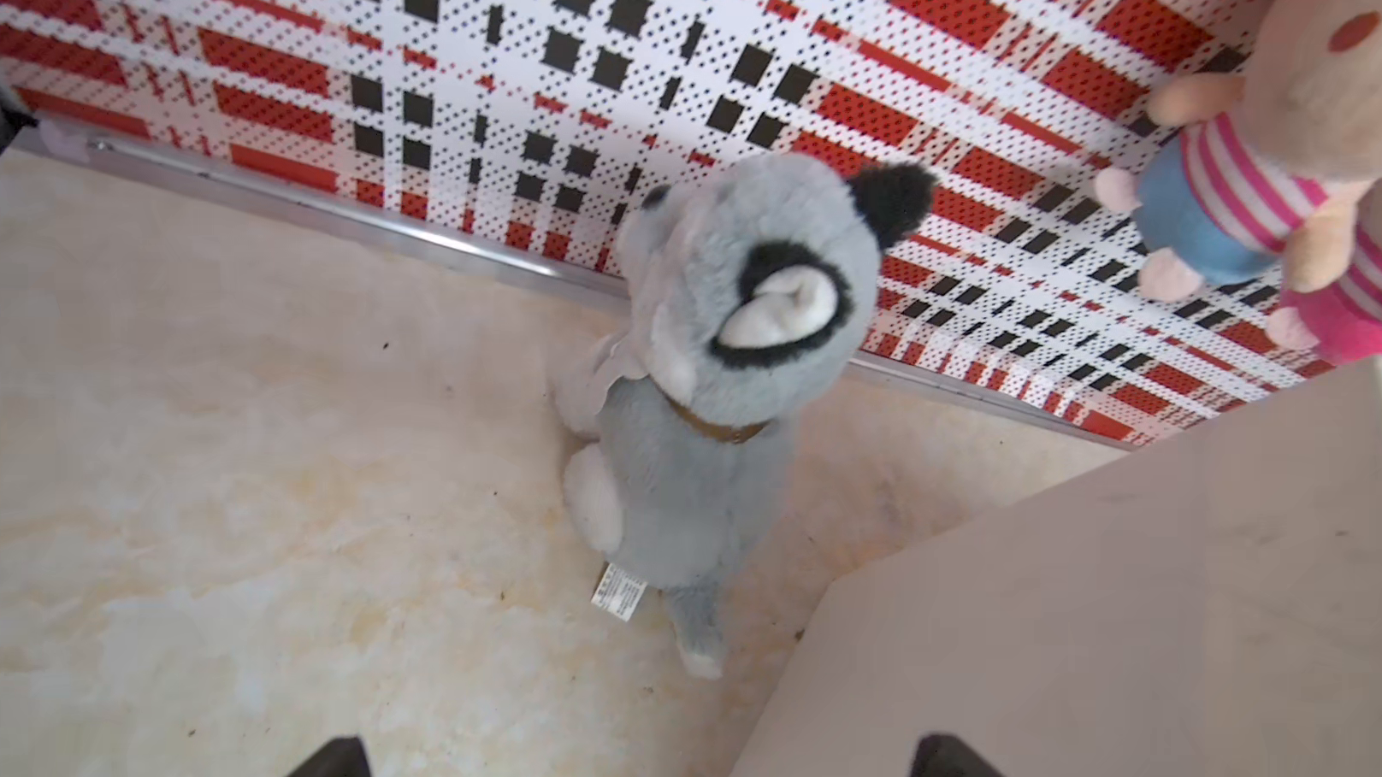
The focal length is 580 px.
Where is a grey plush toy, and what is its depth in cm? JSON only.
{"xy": [753, 252], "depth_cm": 21.3}
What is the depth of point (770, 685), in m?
0.37
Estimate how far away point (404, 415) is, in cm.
35.9
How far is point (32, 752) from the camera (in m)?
0.24
